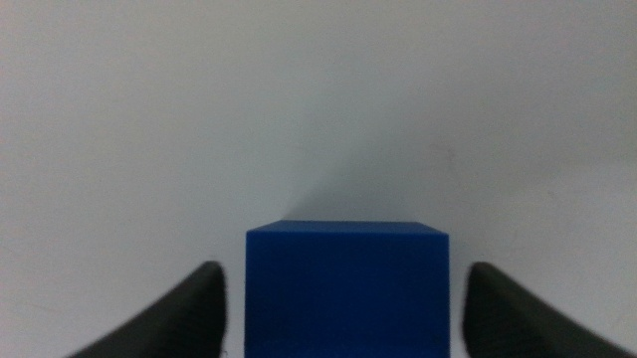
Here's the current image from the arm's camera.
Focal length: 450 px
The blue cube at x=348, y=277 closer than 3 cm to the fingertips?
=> yes
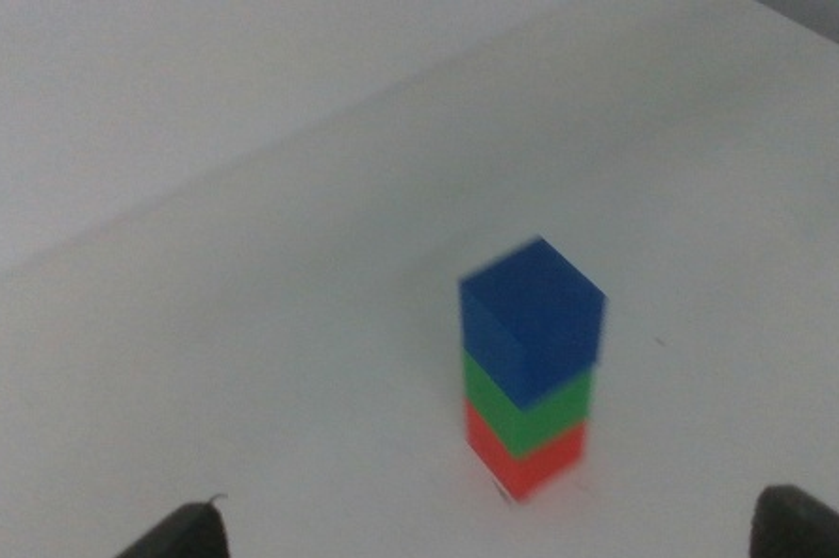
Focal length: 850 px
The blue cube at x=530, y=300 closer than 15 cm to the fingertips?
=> no
